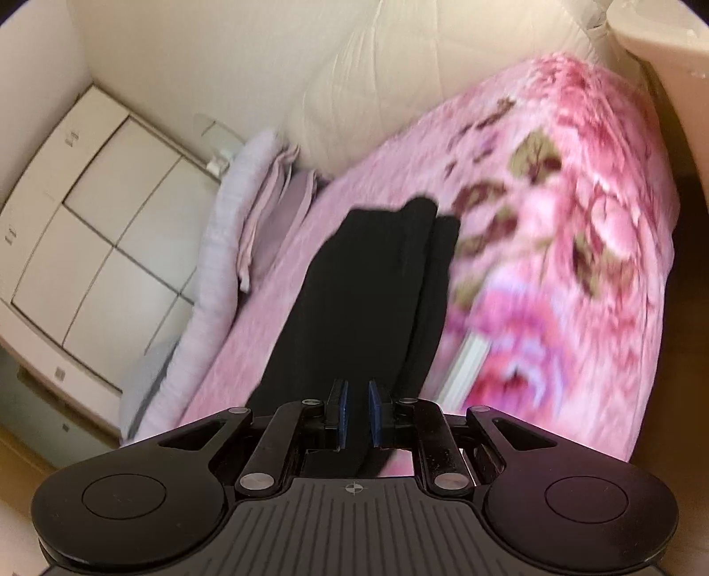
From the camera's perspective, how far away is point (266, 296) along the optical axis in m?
0.796

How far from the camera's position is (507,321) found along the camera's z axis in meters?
0.190

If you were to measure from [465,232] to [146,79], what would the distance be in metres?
2.035

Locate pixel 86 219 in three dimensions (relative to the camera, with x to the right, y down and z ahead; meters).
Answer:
(-1.883, -0.618, 1.714)

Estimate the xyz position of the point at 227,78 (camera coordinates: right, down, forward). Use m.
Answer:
(-0.520, -0.937, 1.047)

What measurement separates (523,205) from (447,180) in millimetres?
131

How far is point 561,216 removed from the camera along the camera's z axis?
0.661ft

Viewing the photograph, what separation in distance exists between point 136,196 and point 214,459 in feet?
8.058

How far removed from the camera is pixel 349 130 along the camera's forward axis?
729mm

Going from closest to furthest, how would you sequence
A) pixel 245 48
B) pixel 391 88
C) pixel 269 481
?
pixel 269 481
pixel 391 88
pixel 245 48

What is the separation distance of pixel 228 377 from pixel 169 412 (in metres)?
0.423

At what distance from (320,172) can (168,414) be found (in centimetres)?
89.3

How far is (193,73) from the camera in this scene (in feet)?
3.594

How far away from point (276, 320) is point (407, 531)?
0.585m

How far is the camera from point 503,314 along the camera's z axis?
19.0cm

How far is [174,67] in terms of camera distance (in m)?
1.097

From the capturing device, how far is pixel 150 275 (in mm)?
1946

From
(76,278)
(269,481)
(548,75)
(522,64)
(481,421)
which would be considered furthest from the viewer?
(76,278)

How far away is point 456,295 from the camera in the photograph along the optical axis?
0.215 meters

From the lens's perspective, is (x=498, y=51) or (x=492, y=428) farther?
(x=498, y=51)

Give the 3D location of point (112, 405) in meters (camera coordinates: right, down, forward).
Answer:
(-1.825, 0.733, 1.942)

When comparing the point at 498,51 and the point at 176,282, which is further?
the point at 176,282

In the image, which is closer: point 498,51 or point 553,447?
point 553,447
